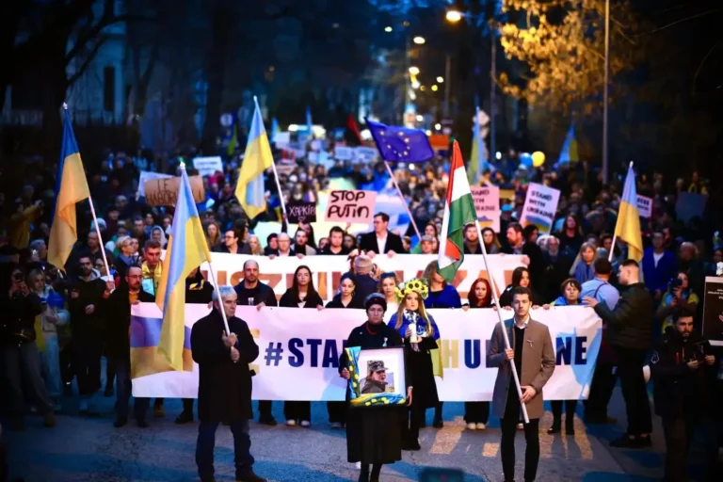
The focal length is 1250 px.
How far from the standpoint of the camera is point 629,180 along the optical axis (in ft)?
50.5

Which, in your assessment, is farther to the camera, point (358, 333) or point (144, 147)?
point (144, 147)

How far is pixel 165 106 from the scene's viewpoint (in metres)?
48.9

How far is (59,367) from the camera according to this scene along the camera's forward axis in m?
13.4

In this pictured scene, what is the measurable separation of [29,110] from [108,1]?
38.2 feet

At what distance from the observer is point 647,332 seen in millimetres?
11836

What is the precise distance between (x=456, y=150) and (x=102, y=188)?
21156 mm

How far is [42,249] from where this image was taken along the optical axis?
15.6m

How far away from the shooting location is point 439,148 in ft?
188

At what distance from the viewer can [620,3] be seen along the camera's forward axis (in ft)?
95.9

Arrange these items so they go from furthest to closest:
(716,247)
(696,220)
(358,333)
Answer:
(696,220) > (716,247) > (358,333)

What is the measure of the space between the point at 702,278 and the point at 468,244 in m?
2.94

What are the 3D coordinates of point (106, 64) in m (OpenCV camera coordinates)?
(-14.42, -9.99, 70.62)

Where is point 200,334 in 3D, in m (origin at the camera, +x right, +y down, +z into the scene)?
(-1.29, 0.75, 10.03)

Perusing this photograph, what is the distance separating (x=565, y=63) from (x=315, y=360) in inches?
759

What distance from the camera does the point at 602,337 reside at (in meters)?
12.6

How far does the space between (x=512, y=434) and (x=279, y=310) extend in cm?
341

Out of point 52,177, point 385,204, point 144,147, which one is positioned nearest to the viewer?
point 385,204

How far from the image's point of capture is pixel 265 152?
18.3 metres

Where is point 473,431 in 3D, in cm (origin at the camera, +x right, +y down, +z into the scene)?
(111, 189, 1234)

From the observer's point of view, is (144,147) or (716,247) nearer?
(716,247)

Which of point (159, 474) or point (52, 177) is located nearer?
point (159, 474)

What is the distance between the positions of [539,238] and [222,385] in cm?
851
